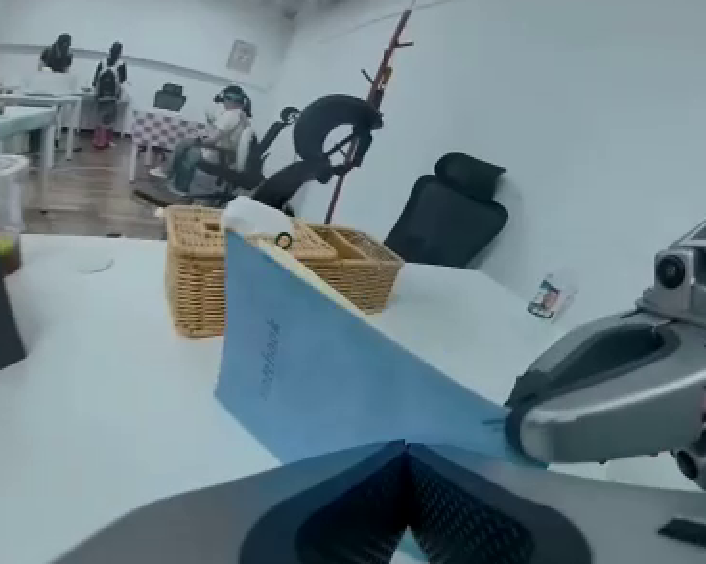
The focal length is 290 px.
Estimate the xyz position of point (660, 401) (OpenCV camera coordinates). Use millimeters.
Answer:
(98, 40, 56)

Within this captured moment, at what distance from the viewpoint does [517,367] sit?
0.41m

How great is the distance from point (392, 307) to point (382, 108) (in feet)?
6.18

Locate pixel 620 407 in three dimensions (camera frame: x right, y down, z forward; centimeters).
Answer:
(8.5, 4.1, 6.4)

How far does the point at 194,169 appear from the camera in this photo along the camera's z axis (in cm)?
265.3

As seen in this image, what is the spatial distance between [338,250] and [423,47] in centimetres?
189.6

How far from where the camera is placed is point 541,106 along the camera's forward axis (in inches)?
36.03

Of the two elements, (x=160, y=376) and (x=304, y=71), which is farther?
(x=304, y=71)

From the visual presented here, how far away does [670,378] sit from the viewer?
5.8 centimetres

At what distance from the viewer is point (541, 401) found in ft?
0.28

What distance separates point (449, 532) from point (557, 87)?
1.41 meters

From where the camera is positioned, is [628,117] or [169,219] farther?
[628,117]

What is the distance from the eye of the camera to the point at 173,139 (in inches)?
105.12

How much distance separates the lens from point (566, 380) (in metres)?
0.10

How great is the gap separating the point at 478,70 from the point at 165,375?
1.69 meters

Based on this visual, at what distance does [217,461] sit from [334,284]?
23.2 cm

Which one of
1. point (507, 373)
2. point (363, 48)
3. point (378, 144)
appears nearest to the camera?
point (507, 373)

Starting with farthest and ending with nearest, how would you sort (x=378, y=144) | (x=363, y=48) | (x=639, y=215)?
(x=363, y=48) → (x=378, y=144) → (x=639, y=215)

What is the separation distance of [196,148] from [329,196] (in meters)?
1.37

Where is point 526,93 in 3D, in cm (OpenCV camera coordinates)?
(71.3, -83.9, 97.3)

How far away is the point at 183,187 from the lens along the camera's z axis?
9.080 ft

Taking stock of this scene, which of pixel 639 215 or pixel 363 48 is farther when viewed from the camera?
pixel 363 48

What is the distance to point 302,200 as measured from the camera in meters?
2.94
